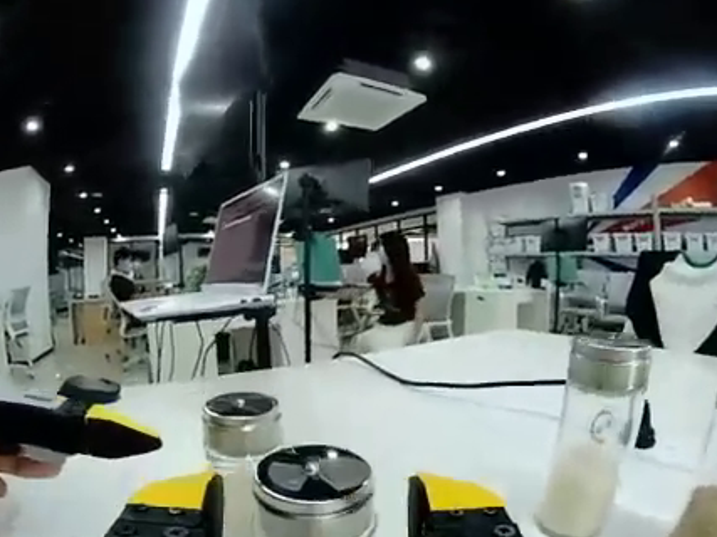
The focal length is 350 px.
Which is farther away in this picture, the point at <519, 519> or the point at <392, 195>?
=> the point at <392, 195>
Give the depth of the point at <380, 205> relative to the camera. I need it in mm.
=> 5333 mm
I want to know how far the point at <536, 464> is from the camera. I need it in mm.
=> 244 mm
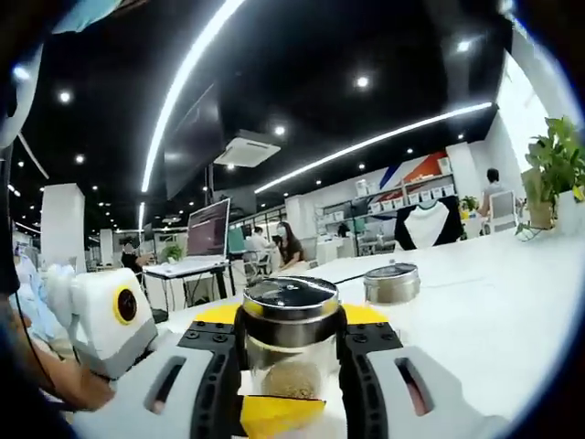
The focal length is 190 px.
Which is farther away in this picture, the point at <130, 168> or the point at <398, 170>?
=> the point at <398, 170>
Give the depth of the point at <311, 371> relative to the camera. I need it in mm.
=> 80 mm
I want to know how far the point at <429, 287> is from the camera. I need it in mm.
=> 344 mm
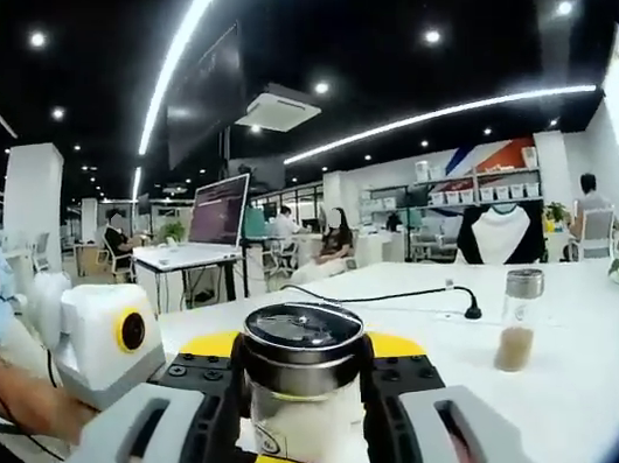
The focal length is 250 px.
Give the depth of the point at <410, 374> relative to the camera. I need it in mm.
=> 69 mm
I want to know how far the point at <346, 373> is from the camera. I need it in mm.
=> 88 mm
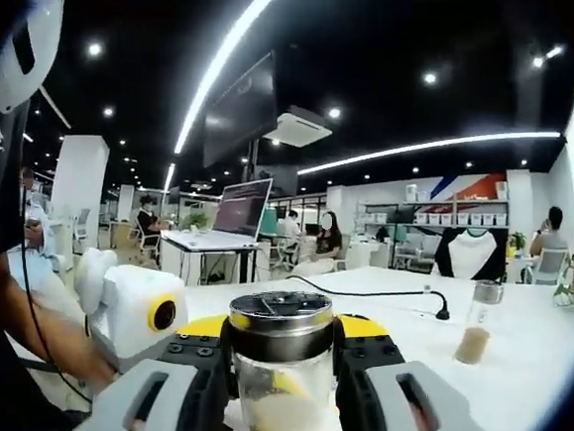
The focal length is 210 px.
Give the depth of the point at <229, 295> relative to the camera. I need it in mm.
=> 573 mm
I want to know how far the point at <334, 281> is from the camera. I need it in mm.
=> 826 mm
